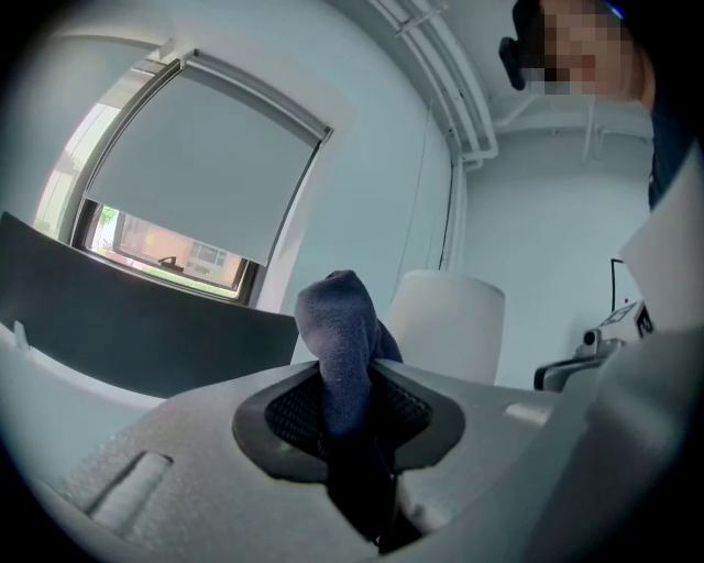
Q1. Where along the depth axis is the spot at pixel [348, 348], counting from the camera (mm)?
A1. Close to 87 mm.

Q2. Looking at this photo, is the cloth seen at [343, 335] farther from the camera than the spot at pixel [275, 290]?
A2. No

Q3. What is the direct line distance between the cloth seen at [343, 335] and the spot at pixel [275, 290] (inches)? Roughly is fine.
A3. About 17 in.

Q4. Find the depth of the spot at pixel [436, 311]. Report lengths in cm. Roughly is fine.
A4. It's roughly 13 cm from the lens.

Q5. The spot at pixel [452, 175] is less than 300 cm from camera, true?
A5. Yes

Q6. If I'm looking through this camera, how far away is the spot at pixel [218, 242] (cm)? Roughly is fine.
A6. Looks like 43 cm.

